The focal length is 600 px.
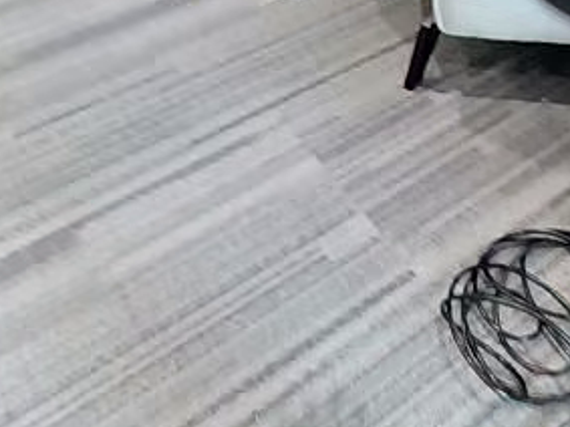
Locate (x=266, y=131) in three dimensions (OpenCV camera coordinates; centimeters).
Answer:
(-2.3, -10.3, 75.3)

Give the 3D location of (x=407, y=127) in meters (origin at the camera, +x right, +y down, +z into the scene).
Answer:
(0.153, -0.108, 0.742)

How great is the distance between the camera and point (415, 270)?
635 millimetres

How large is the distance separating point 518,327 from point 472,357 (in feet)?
0.193

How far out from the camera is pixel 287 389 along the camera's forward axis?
578 mm

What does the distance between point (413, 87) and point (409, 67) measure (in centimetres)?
3.1

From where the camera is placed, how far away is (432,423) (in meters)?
0.551

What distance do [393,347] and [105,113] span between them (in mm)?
456

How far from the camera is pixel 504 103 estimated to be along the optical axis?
2.476ft

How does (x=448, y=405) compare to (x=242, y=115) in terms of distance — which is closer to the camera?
(x=448, y=405)

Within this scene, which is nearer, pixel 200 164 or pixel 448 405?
pixel 448 405

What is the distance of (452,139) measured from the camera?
728 mm

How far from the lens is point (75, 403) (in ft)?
1.931

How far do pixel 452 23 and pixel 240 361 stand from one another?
0.414 m

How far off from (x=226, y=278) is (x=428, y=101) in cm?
34.4

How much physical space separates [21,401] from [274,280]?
24.7 centimetres

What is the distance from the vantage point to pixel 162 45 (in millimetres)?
846

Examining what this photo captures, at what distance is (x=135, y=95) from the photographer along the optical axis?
0.796 meters

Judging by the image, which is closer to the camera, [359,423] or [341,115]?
[359,423]

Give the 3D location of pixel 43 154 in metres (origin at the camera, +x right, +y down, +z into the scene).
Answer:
(-0.280, -0.073, 0.751)

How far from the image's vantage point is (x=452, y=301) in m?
0.612
